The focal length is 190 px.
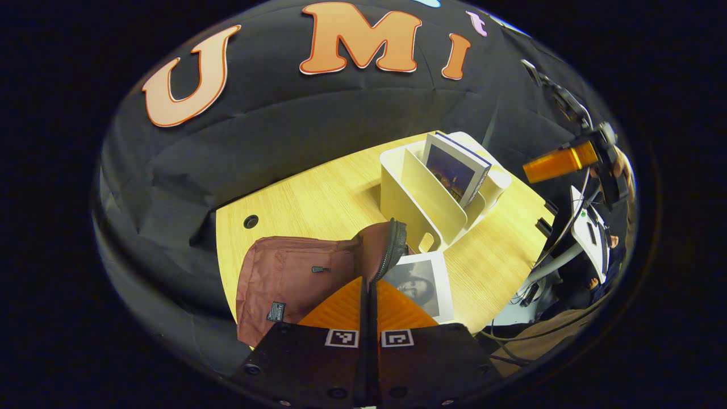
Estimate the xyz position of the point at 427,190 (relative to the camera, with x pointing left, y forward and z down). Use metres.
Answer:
(-0.160, 0.420, -0.051)

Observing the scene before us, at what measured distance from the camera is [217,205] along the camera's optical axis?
0.500 m

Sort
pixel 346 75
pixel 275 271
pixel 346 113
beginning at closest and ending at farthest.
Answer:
pixel 275 271
pixel 346 75
pixel 346 113

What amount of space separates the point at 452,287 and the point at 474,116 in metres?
1.097

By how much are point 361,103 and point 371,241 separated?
0.507 meters

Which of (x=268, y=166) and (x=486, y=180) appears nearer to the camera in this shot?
(x=486, y=180)

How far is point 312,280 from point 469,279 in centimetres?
36.8

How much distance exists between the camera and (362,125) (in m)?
0.573

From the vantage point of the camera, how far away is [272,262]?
0.308 meters

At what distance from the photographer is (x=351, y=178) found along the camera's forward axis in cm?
61.2

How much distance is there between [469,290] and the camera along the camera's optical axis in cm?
34.5

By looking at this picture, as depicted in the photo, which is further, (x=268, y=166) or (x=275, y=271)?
(x=268, y=166)

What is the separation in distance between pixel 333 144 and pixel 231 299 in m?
0.632

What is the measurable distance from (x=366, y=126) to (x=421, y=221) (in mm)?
442

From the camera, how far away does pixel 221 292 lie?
0.457m

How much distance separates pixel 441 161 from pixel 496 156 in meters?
1.101

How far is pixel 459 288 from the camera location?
0.353 meters

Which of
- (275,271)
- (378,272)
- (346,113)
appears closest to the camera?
(378,272)

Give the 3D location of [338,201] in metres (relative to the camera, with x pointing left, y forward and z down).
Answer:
(0.072, 0.545, -0.026)

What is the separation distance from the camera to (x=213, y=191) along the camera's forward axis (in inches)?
17.55

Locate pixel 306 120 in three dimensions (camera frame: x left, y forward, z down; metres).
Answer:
(0.157, 0.442, -0.286)

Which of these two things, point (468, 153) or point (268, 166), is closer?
point (468, 153)

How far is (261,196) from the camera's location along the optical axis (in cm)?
56.1
